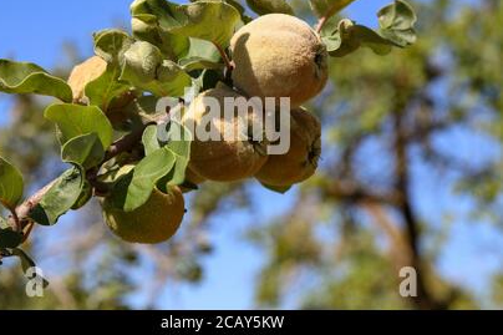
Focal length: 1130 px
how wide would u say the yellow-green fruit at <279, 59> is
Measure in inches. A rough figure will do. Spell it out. Three inches.
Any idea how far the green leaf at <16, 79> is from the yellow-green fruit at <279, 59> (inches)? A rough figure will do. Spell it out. Eight inches.
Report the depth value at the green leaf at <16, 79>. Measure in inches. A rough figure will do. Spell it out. Thirty-three inches.
